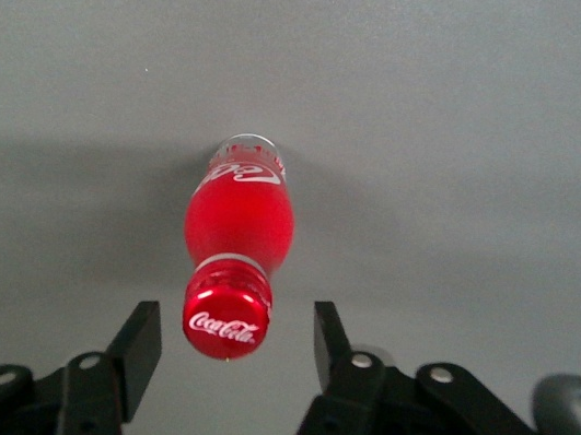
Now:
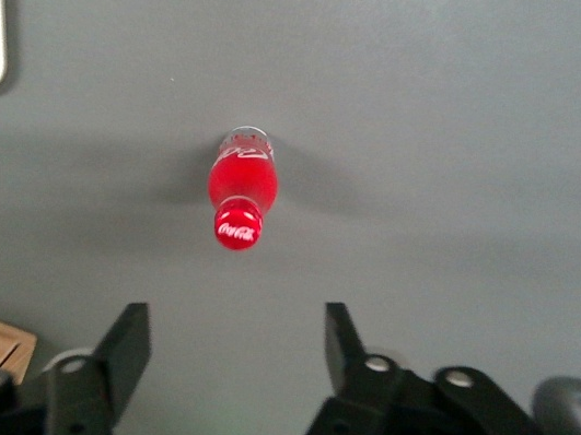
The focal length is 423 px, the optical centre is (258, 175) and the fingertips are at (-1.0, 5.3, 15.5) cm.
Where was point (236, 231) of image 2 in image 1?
[223, 327]
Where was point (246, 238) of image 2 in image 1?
[244, 337]
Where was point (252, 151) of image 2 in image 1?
[256, 171]
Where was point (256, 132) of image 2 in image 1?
[262, 143]
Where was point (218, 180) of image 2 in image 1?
[200, 220]
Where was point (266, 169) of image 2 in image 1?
[276, 202]
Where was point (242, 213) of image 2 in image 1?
[235, 294]
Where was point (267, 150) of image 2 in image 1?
[278, 169]
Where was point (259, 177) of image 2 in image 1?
[267, 214]
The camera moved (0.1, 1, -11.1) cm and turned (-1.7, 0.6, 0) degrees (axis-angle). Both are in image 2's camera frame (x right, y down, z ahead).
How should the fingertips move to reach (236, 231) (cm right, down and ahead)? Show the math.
Same point in image 1: (223, 327)
Lens distortion: small
Corrected for the turn = (223, 327) rotated by (1.7, -0.6, 0) degrees = (219, 313)
Parallax in y = 313 - 231 = 82 px
Pixels from centre = 313 - 175 = 138 px
Depth = (focal length * move down - pixels from centre * move ahead) / parallax = (423 * 1 - 138 * (-11.1)) / 82 = (423 - (-1531.8)) / 82 = 1954.8 / 82 = 23.8 cm
Right of the camera = (x - centre x) * depth / focal length = (236 - 258) * 23.8 / 423 = -1.2 cm
Down from the camera = (y - centre y) * depth / focal length = (231 - 175) * 23.8 / 423 = 3.2 cm
From the fingertips = (right, down, depth) - fingertips = (-1.2, 3.2, 23.8) - (-1.0, 5.3, 15.5) = (-0.2, -2.1, 8.3) cm
Between the fingers? no
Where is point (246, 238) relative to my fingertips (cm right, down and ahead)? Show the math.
Same point in image 1: (244, 337)
Lens distortion: small
Corrected for the turn = (244, 337) rotated by (1.7, -0.6, 0) degrees = (240, 323)
Parallax in y = 323 - 238 = 85 px
Pixels from centre = 323 - 175 = 148 px
Depth = (focal length * move down - pixels from centre * move ahead) / parallax = (423 * 1 - 148 * (-11.1)) / 85 = (423 - (-1642.8)) / 85 = 2065.8 / 85 = 24.3 cm
Right of the camera = (x - centre x) * depth / focal length = (246 - 258) * 24.3 / 423 = -0.7 cm
Down from the camera = (y - centre y) * depth / focal length = (238 - 175) * 24.3 / 423 = 3.6 cm
From the fingertips = (right, down, depth) - fingertips = (-0.7, 3.6, 24.3) - (-1.0, 5.3, 15.5) = (0.3, -1.7, 8.8) cm
Between the fingers? no
